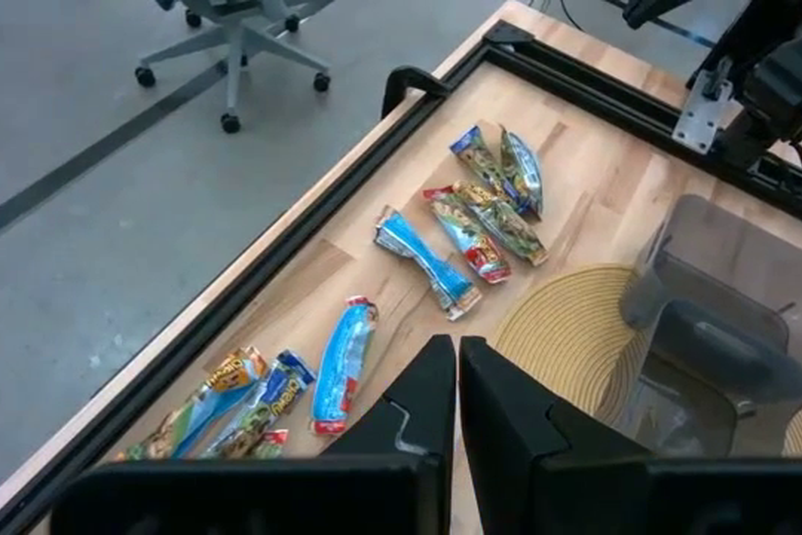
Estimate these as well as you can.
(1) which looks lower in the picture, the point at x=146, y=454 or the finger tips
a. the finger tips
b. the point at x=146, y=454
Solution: b
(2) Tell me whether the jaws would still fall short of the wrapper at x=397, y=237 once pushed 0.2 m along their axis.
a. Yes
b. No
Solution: a
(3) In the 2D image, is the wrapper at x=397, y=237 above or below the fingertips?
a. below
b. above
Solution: b
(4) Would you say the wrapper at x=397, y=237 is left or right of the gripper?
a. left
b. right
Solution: a
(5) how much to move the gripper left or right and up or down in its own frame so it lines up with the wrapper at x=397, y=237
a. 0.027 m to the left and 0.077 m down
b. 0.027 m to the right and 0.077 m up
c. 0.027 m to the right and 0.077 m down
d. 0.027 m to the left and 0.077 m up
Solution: a
